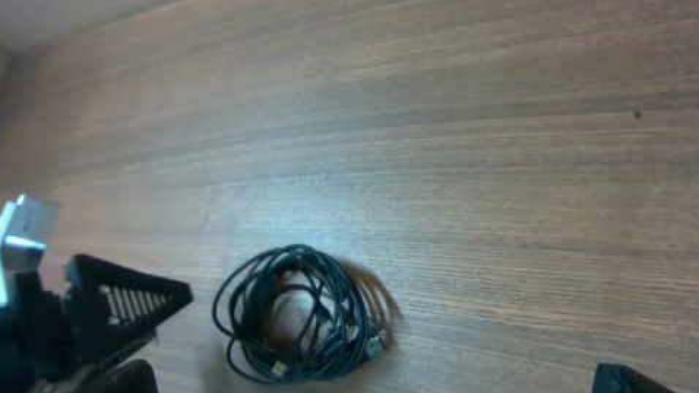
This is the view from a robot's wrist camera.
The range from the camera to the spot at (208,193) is 0.50 metres.
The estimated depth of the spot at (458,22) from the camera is 0.41 metres.
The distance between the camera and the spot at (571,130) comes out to 0.32 metres.
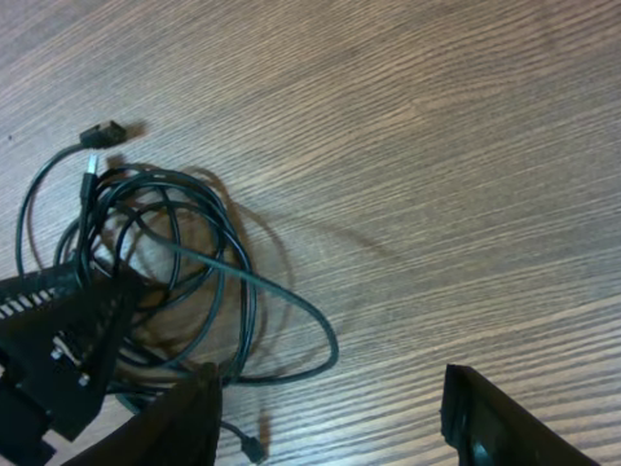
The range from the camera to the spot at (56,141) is 0.30 metres.
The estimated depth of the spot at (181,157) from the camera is 0.27 metres.
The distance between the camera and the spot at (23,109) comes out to 0.30 metres.
